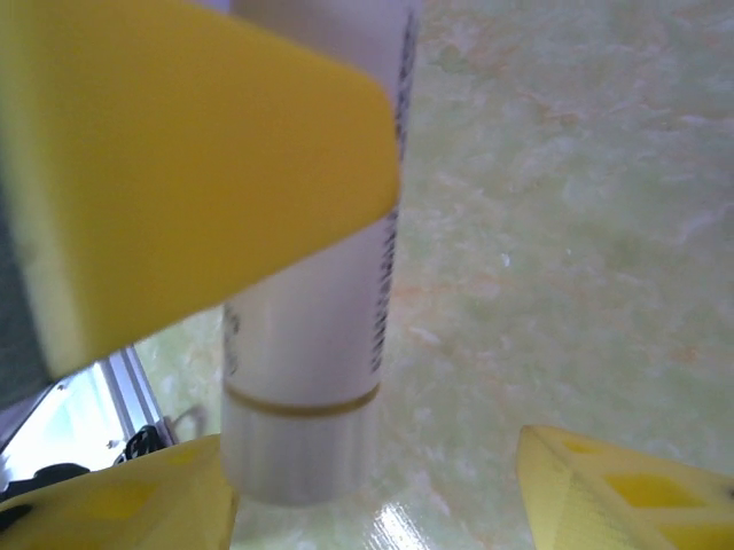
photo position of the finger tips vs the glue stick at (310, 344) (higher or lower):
lower
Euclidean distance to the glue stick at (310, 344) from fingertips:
4.6 centimetres
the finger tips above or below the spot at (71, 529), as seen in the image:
above
